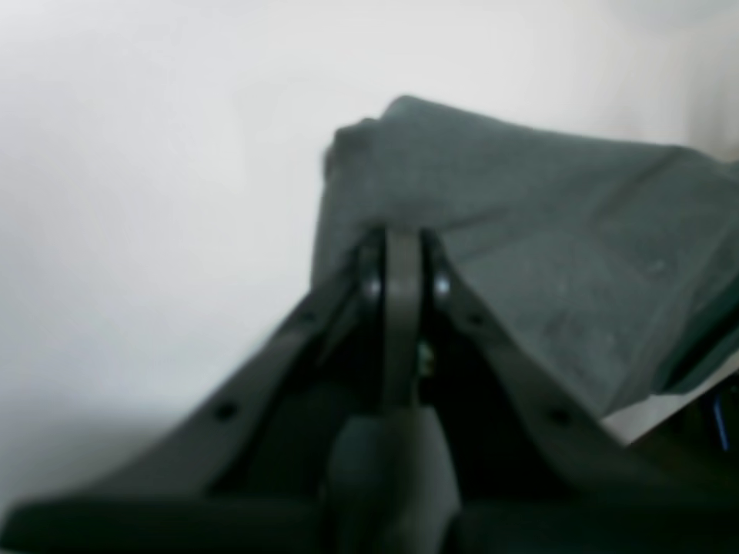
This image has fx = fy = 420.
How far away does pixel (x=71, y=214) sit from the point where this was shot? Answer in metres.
0.074 metres.
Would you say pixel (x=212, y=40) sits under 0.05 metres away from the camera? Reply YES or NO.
NO.
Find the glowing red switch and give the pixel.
Not in this picture.
